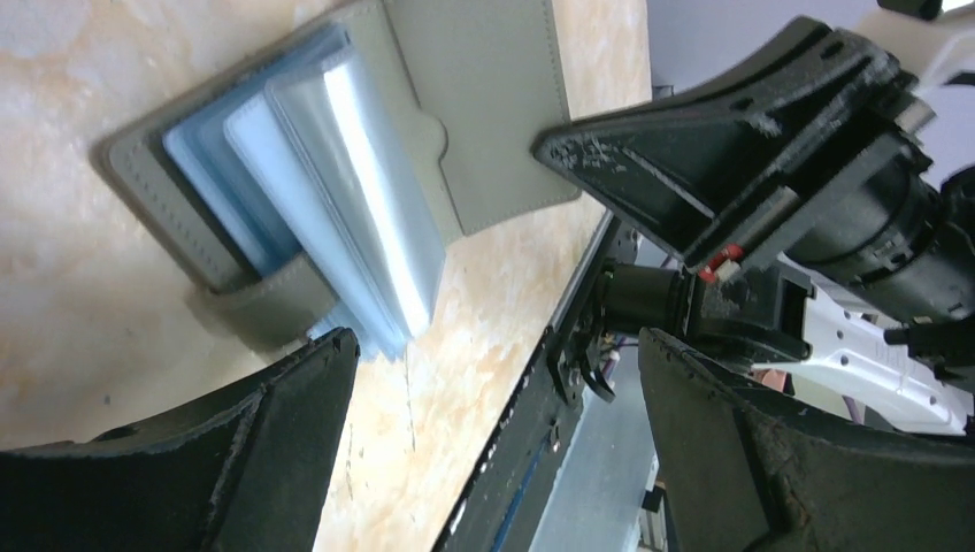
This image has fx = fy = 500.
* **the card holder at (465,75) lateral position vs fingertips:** left: 12 mm
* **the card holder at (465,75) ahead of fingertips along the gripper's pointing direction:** 97 mm
